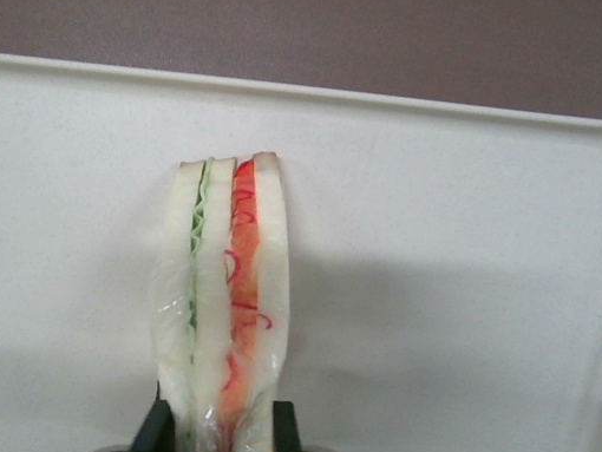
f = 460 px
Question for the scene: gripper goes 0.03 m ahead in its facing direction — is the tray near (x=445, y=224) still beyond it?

yes

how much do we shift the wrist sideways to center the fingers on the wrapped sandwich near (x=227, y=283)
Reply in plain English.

The left/right displacement of the wrapped sandwich relative to the tool tip is 0.001 m to the right.

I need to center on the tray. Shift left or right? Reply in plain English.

The tray is positioned to the gripper's right.

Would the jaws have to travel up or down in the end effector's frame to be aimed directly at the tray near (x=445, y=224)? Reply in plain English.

For pointing at the tray near (x=445, y=224), the required vertical shift in the gripper's frame is up.

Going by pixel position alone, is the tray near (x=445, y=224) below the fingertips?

No.

